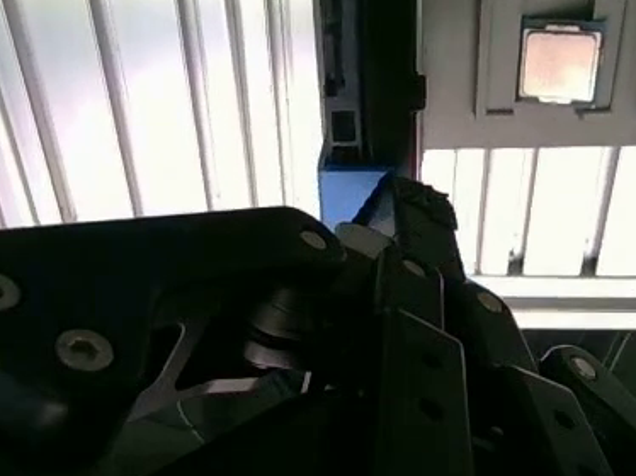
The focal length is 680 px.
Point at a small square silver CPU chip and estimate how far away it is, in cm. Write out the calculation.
Pixel: (558, 67)
Edge pixels: (555, 102), (563, 24)
Apparent size = √((563 - 555)² + (102 - 24)²) = 78 px
Actual size ≈ 3.3 cm
Distance from the camera = focal length × actual size / apparent size = 680 × 3.3 / 78 = 28.8 cm
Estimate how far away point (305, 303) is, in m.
0.108
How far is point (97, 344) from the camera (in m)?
0.073
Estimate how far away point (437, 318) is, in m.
0.110
